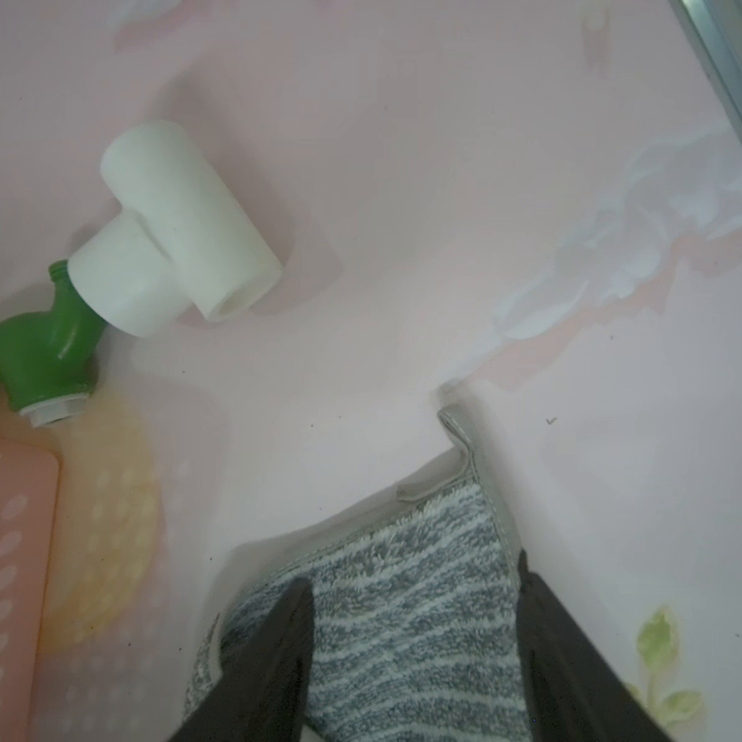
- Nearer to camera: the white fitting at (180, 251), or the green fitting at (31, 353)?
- the white fitting
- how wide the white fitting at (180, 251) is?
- 0.062 metres
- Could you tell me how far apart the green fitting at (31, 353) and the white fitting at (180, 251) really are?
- 0.083 metres
